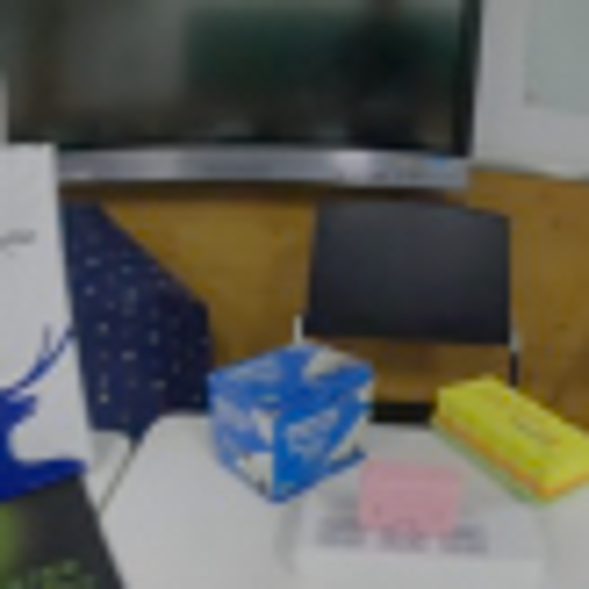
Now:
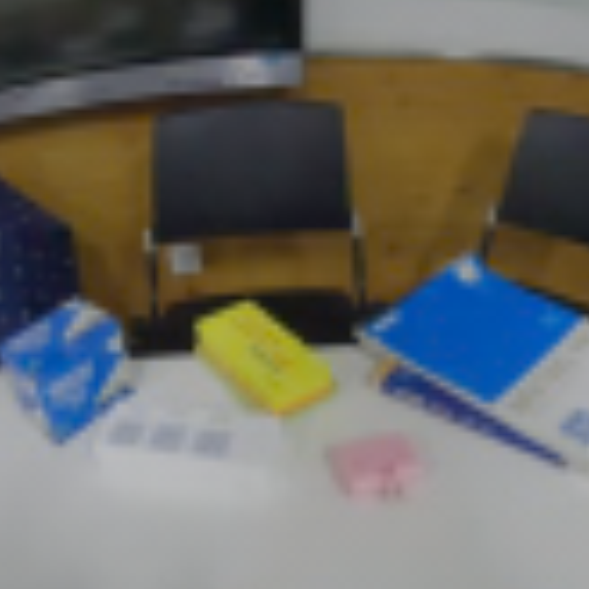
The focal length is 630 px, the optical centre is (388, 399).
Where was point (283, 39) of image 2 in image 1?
[452, 142]
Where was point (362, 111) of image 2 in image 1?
[522, 226]
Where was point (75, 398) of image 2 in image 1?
[307, 449]
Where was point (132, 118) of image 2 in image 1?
[283, 204]
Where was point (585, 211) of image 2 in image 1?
out of view
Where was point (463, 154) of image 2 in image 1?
out of view
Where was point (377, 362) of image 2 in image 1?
out of view
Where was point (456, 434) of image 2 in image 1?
out of view
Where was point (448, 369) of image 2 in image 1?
out of view
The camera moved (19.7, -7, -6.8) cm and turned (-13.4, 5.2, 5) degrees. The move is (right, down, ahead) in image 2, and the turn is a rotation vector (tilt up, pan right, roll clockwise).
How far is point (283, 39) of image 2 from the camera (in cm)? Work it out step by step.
Match in image 1: (452, 142)
Lens distortion: too large to triangulate
Depth ≈ 123.2 cm
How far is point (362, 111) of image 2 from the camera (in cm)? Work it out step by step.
Match in image 1: (522, 226)
Lens distortion: too large to triangulate
Depth ≈ 147.9 cm
